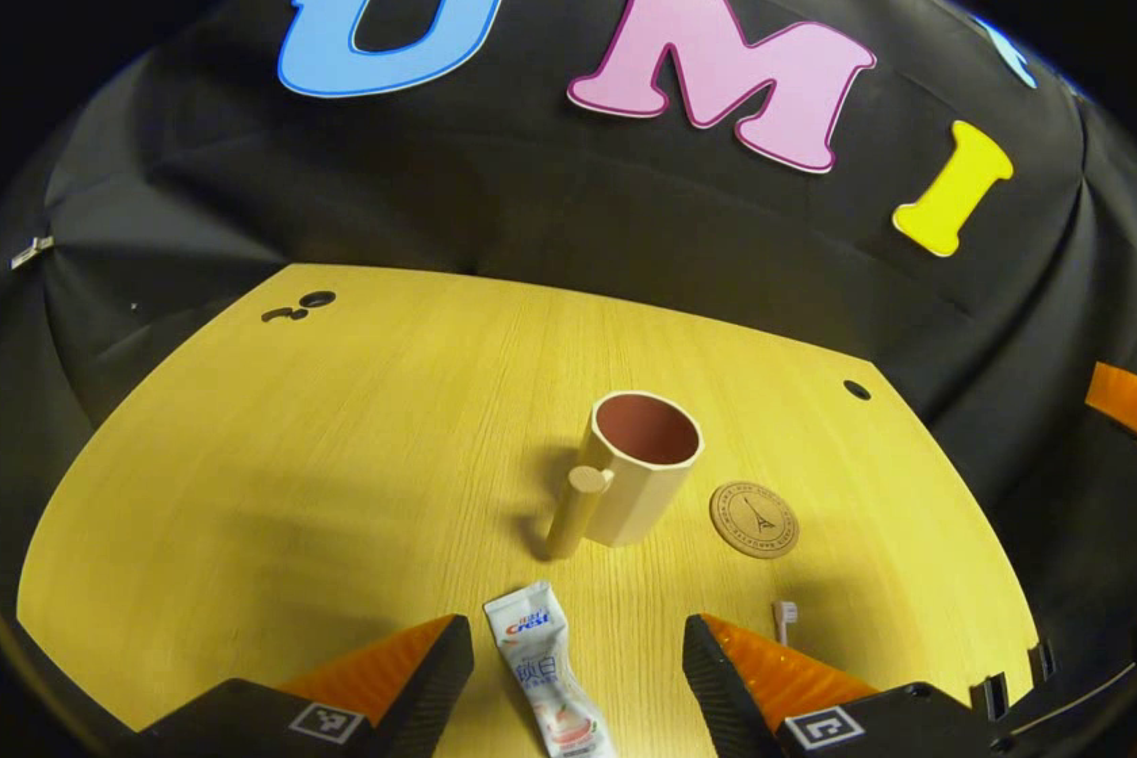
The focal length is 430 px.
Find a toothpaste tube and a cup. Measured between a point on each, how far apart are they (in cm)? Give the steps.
Toothpaste tube: at (528, 623), depth ~ 24.2 cm
Cup: at (643, 433), depth ~ 30.9 cm
Difference across the image ~ 15.3 cm
Depth difference = 30.9 - 24.2 = 6.7 cm
Total distance = sqrt(difference across the image**2 + depth difference**2) = sqrt(15.3**2 + 6.7**2) = 16.7 cm
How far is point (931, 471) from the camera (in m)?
0.483
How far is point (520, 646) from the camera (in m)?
0.230
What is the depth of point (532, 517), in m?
0.316
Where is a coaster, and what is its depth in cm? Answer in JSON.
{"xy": [751, 512], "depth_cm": 35.9}
